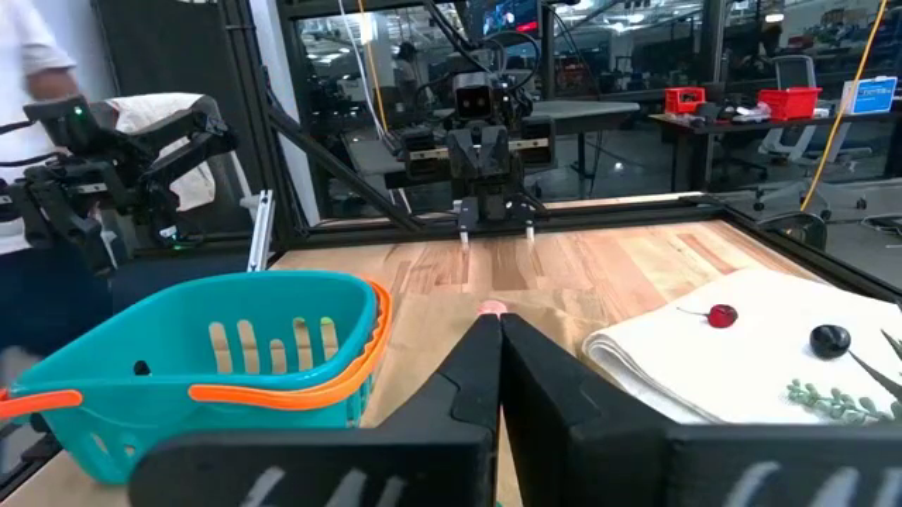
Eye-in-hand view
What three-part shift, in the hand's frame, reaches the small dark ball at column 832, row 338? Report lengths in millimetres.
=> right 277, down 127, forward 209
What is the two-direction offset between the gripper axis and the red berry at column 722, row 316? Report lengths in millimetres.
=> right 225, down 139
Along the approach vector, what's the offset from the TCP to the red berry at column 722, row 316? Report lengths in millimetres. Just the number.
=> 266
